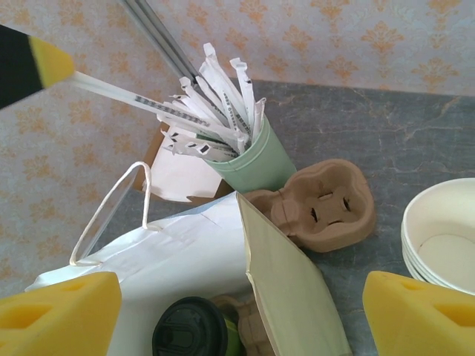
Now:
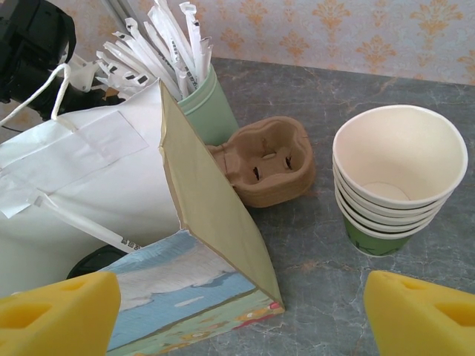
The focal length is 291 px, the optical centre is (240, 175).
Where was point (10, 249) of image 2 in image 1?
hidden
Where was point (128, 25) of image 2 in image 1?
[182, 85]
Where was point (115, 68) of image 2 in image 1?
[176, 134]
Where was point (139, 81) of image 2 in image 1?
[202, 150]
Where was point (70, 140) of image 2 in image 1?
[156, 236]
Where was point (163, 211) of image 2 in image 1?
[231, 267]
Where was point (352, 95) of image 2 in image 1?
[408, 119]
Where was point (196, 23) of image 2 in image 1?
[248, 81]
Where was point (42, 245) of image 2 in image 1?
[130, 303]
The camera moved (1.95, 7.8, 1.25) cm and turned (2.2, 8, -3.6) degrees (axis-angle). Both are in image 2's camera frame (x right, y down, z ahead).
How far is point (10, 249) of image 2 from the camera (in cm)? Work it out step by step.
Match in image 1: hidden, so can't triangulate
Depth ~ 26.0 cm
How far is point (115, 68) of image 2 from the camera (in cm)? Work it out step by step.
Match in image 1: (176, 134)
Lens distortion: small
With the camera's turn undone = (176, 134) rotated by (-2.2, -8, 3.6) degrees = (135, 139)
Shift in y = 139 - 68 = 71 px
Pixels from centre = 139 - 175 = -36 px
Depth = (focal length * move down - pixels from centre * move ahead) / shift = (291 * 7.8 - (-36) * 1.25) / 71 = (2269.8 - (-45)) / 71 = 2314.8 / 71 = 32.6 cm
